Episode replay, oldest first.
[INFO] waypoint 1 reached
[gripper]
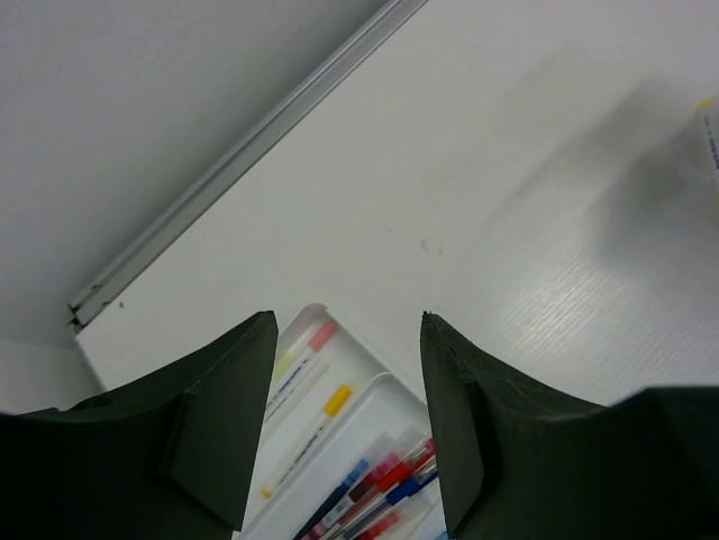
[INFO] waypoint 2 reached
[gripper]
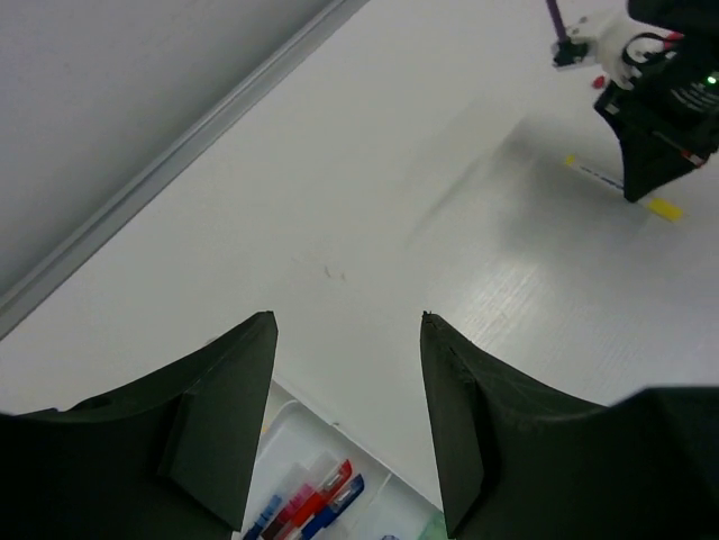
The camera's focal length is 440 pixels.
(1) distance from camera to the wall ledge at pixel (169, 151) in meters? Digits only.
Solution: 0.537
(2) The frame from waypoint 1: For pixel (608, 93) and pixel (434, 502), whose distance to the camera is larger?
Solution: pixel (608, 93)
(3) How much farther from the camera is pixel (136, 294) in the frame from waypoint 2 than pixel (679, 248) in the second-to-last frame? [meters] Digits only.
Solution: 0.075
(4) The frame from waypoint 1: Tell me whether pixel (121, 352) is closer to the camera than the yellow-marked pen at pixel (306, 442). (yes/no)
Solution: No
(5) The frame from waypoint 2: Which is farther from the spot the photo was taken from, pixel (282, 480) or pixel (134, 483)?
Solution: pixel (282, 480)
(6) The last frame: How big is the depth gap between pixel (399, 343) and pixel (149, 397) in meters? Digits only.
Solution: 0.337
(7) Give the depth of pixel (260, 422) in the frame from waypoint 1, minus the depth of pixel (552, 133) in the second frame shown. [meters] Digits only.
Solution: -0.351
